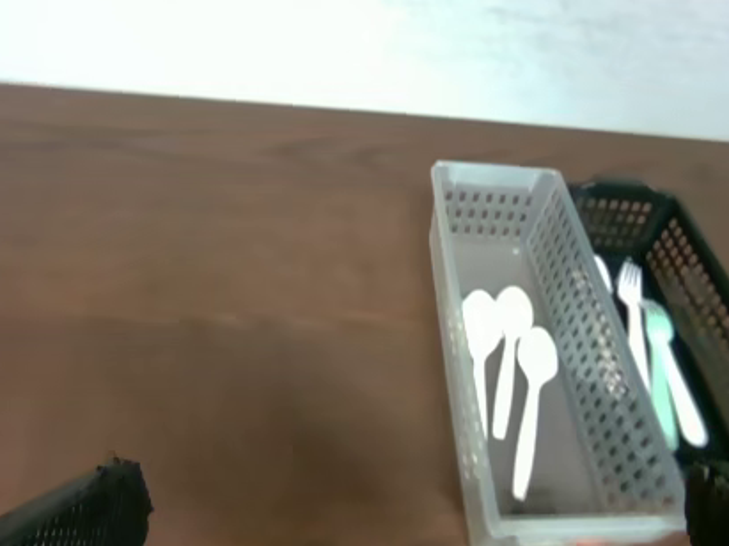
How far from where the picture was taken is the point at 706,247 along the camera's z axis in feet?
1.61

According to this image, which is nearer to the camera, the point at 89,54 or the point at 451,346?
the point at 451,346

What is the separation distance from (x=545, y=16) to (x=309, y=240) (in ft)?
1.23

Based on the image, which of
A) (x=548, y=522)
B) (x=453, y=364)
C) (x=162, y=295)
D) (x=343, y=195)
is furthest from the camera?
(x=343, y=195)

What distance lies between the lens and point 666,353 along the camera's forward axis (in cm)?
49.5

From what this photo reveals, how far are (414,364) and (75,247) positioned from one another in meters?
0.32

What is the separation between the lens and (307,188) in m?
0.63

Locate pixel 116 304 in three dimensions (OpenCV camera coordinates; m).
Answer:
(-0.209, 0.027, 0.503)

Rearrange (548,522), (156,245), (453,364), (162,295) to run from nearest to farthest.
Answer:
(548,522) < (453,364) < (162,295) < (156,245)

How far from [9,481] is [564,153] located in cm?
65.4

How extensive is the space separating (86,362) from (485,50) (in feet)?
1.75

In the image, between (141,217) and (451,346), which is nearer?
(451,346)

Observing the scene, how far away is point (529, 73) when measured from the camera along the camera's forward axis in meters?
0.70

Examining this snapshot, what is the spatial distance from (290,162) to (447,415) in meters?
0.35

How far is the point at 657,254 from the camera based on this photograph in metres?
0.56

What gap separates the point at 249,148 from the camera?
0.67 metres

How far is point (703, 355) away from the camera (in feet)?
1.57

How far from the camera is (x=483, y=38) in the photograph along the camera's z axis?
2.180 ft

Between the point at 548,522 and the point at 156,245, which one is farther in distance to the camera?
the point at 156,245

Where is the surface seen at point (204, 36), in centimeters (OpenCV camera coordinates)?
(-17.7, -26.4, 66.4)

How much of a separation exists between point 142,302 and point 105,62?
0.34m

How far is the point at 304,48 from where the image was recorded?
676mm

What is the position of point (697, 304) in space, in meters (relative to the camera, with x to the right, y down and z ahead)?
(0.299, 0.028, 0.491)
